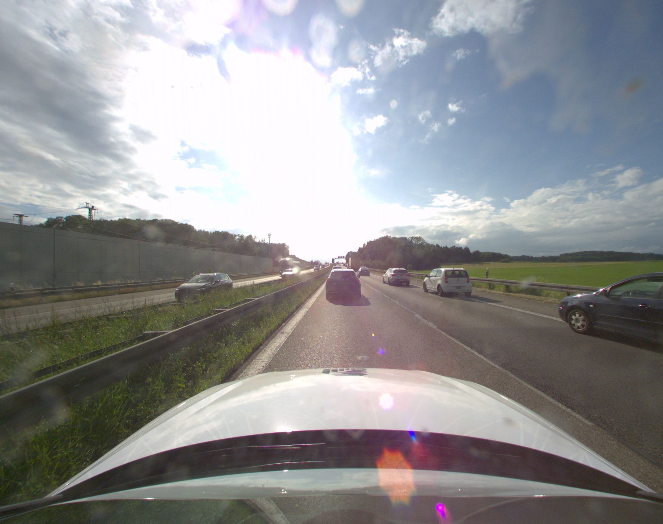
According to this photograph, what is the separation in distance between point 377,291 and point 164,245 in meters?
35.5

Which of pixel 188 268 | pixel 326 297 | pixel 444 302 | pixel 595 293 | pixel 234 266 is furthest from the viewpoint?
pixel 234 266

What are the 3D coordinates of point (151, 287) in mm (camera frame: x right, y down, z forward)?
(-17981, 2581, 27825)

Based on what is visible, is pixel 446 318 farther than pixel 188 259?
No

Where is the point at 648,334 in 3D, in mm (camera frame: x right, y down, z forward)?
(5610, 1267, 4574)

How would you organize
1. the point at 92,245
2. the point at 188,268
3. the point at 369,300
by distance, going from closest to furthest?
1. the point at 369,300
2. the point at 92,245
3. the point at 188,268

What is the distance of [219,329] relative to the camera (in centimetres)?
518

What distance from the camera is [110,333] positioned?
12.5 feet

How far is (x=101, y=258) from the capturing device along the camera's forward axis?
96.4 feet

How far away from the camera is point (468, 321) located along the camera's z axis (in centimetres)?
737

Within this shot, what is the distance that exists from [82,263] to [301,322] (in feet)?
101

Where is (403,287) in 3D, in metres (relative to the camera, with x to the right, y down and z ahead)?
(5.41, 1.88, 20.08)

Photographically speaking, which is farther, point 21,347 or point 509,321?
point 509,321

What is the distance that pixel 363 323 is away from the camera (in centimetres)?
727

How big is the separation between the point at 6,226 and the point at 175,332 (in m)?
28.7

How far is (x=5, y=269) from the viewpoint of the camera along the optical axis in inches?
835

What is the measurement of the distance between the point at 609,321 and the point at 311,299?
10.2m

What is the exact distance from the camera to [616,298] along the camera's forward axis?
5.13 metres

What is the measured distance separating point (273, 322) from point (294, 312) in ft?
7.68

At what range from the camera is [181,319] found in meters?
4.79

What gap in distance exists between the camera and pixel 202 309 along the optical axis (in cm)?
553

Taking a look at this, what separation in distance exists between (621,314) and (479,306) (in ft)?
16.6

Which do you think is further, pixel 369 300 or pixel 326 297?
pixel 326 297
